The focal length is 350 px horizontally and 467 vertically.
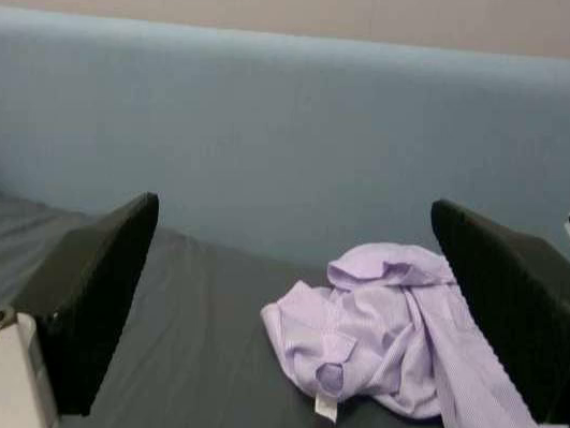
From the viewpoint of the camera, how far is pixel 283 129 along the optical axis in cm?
77.0

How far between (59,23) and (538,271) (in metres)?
1.03

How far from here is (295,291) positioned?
0.58 meters

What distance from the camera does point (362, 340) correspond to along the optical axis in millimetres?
509

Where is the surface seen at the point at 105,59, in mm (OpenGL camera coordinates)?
(-432, 279, -807)

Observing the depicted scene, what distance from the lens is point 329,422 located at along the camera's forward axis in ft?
1.38

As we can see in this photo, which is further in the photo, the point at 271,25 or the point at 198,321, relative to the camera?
the point at 271,25

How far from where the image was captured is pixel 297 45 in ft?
2.45

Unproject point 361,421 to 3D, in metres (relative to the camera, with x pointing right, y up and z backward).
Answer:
(0.095, -0.194, -0.442)

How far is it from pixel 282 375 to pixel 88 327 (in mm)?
434

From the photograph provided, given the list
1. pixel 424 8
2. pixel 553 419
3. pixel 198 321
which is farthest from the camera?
pixel 424 8

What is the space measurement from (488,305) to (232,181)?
29.27 inches

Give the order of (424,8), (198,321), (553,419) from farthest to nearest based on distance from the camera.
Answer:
1. (424,8)
2. (198,321)
3. (553,419)

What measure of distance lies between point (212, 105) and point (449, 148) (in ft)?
1.68

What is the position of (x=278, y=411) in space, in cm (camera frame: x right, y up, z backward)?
(-0.9, -18.7, -44.2)

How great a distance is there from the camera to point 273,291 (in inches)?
25.97

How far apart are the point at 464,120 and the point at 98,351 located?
2.479 feet

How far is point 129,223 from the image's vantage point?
0.10 meters

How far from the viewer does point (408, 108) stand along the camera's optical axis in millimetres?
719

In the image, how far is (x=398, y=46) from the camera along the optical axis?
73.4 centimetres

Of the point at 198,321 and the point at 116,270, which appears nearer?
the point at 116,270

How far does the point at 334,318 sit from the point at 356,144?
0.32 meters

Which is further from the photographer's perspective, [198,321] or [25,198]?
[25,198]
